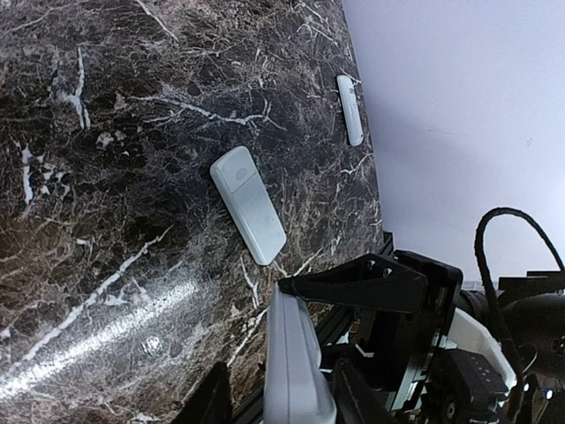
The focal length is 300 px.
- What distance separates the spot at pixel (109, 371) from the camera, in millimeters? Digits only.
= 205
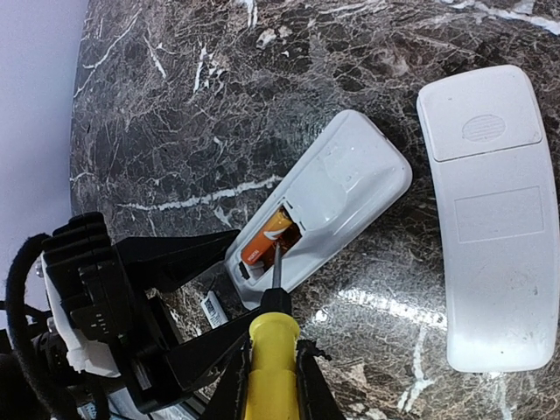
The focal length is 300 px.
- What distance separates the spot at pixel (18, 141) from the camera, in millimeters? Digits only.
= 426
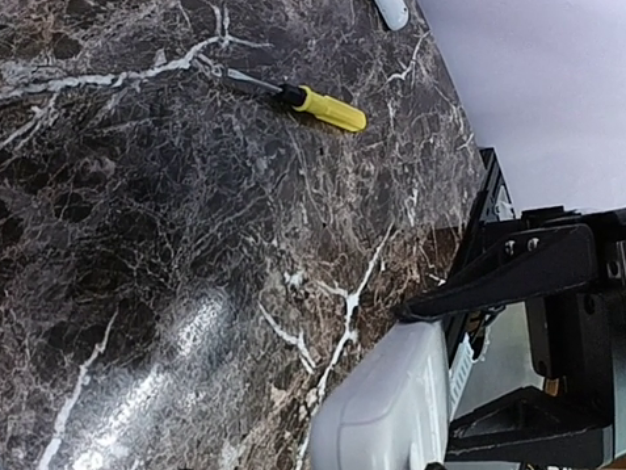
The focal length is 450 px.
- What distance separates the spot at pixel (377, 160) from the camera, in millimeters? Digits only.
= 409
